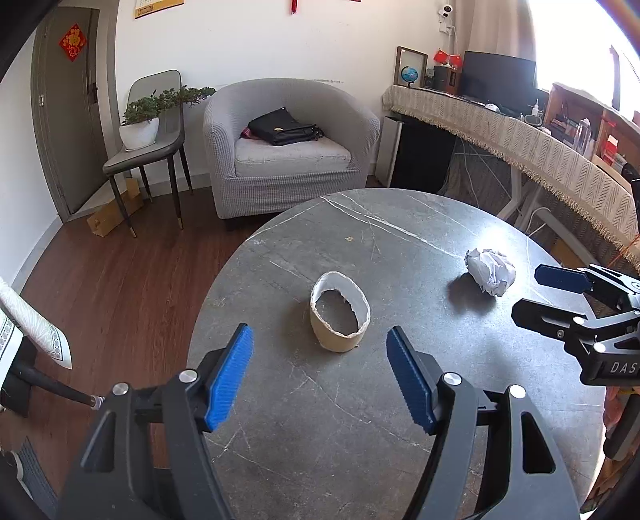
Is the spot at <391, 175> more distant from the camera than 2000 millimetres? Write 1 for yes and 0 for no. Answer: 0
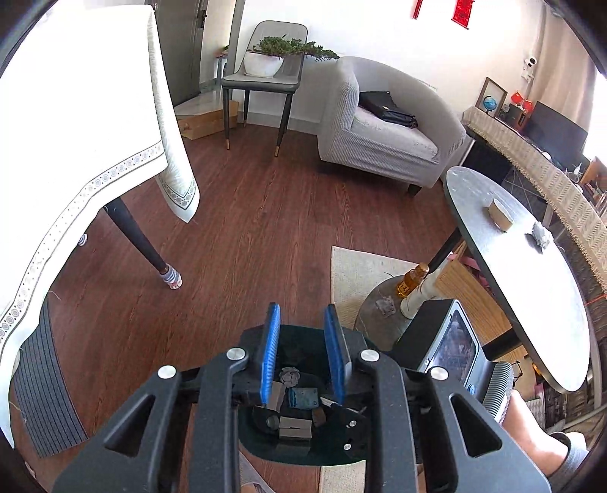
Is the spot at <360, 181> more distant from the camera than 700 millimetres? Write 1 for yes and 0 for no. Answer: 1
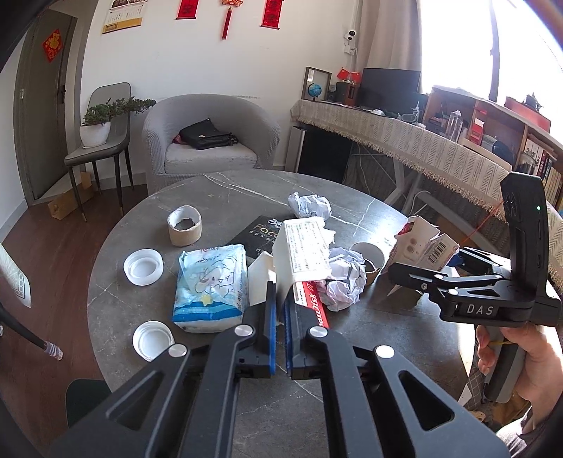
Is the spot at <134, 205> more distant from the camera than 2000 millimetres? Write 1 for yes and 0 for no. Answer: 0
